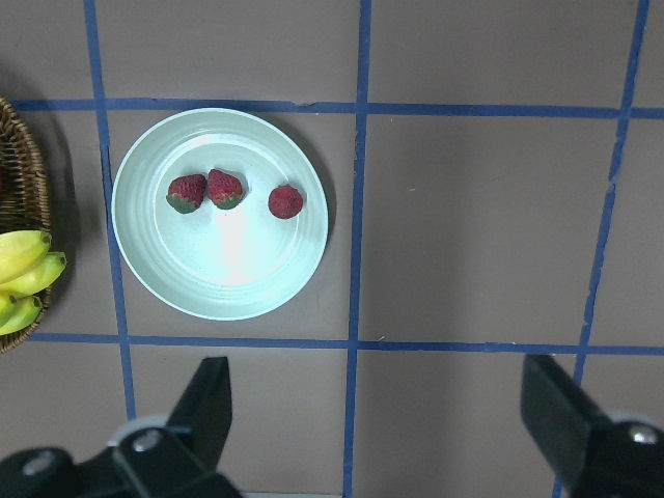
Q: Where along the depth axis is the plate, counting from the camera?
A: 18.8 in
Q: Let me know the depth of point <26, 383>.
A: 20.6 in
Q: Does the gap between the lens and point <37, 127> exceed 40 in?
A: nope
